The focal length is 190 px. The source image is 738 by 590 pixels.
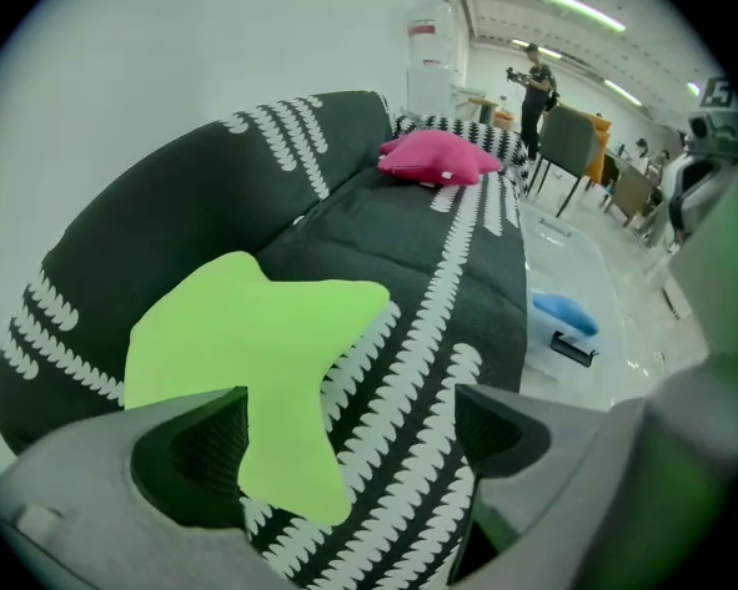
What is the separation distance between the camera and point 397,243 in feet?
1.198

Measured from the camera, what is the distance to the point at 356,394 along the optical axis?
209 millimetres

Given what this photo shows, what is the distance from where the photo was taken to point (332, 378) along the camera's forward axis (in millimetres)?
220

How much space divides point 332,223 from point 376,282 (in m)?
0.206

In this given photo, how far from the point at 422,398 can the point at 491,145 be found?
3.043 ft

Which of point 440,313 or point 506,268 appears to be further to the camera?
point 506,268

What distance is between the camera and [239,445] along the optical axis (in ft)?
0.239

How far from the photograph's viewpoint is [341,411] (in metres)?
0.198

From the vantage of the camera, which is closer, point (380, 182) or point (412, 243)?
point (412, 243)

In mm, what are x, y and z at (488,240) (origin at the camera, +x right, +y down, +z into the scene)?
(266, -122, 372)

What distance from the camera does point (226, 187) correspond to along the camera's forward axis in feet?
1.046

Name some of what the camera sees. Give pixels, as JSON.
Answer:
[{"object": "green pillow", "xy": [252, 354]}, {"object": "person", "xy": [537, 80]}]

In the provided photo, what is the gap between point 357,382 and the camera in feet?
0.714

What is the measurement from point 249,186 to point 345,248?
0.926ft

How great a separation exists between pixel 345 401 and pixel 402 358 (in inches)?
3.50

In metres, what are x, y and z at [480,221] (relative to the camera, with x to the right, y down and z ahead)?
(0.272, -0.180, 0.409)

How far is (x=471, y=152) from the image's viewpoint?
1.401ft

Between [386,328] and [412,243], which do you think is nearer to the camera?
[386,328]
